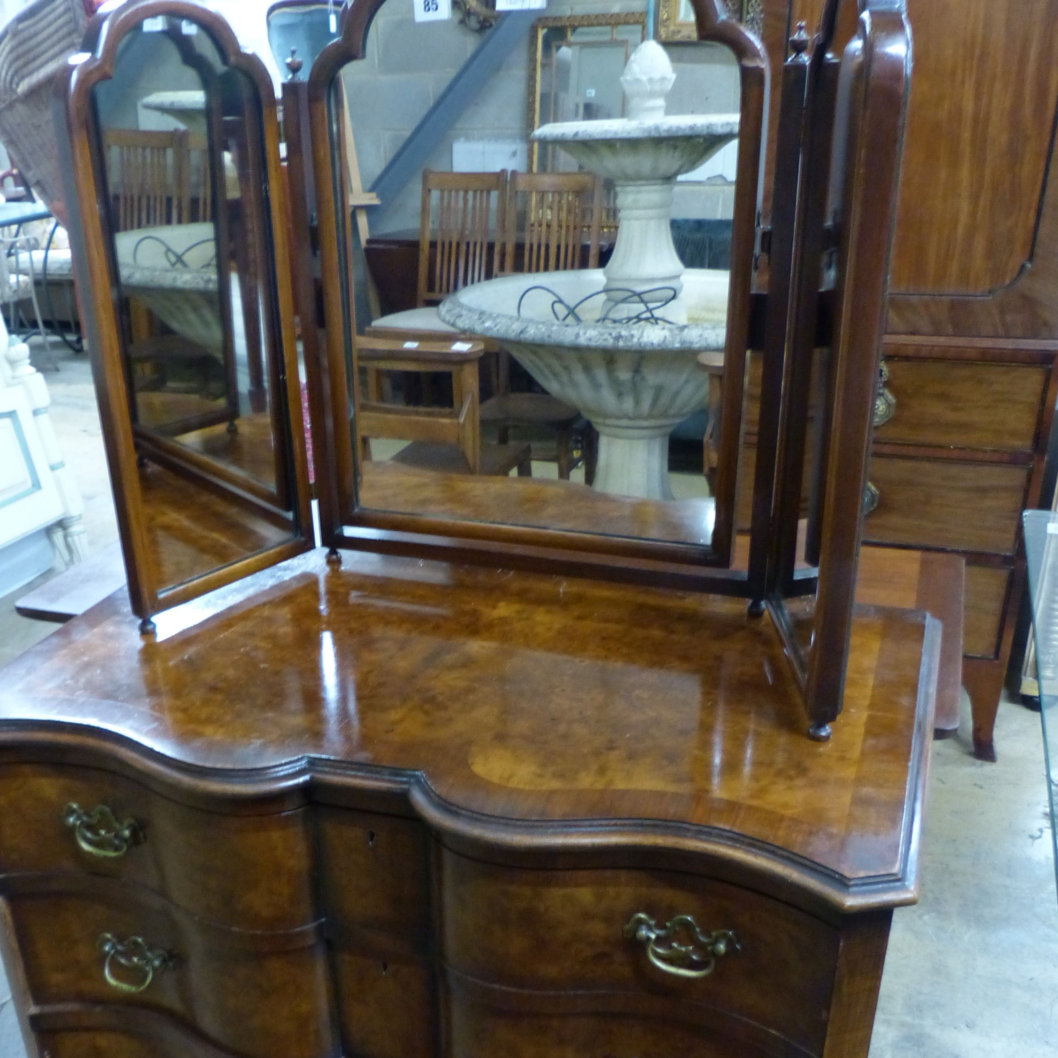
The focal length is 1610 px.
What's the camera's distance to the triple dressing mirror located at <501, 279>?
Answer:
~1.55 m.
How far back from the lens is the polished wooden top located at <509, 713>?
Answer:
~1.38 m.
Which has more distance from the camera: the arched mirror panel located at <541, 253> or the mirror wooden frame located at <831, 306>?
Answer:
The arched mirror panel.
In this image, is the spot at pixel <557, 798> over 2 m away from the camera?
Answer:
Nope.
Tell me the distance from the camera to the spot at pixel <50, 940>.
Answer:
~1.54 m.
